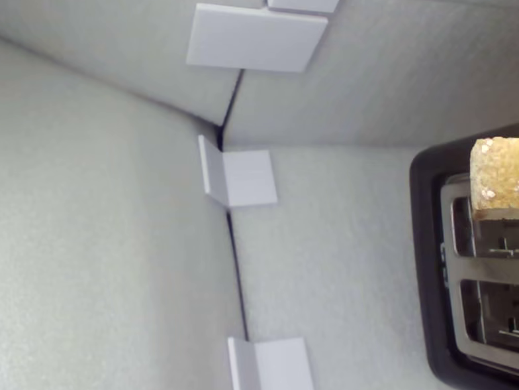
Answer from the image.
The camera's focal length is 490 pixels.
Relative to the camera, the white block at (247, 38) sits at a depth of 0.483 m.
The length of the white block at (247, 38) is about 0.129 m.
